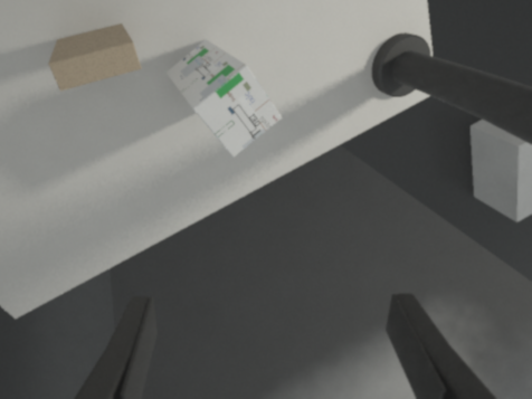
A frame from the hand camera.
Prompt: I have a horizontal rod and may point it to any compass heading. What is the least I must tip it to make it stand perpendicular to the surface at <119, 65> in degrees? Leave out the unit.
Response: 90

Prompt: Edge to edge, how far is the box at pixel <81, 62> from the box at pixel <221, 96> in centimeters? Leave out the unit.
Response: 5

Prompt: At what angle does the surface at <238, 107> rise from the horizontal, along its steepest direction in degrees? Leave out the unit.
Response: 0

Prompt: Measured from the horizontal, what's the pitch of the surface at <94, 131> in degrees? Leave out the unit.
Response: 0

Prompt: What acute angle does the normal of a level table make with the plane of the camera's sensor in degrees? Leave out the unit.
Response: 53

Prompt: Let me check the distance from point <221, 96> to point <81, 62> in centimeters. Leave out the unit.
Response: 12

